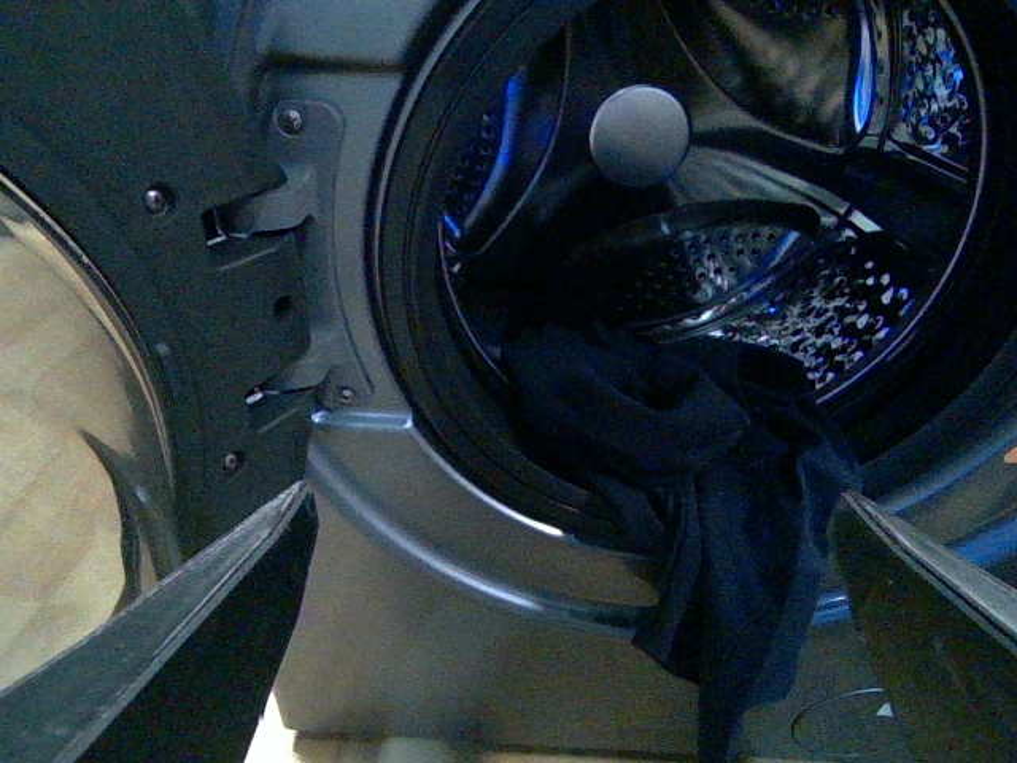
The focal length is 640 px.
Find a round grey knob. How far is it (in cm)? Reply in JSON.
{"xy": [641, 134], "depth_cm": 68.3}
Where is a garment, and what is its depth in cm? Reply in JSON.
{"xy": [704, 441], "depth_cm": 38.1}
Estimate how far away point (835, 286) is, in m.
0.56
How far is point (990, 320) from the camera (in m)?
0.37
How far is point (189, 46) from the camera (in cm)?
20.5
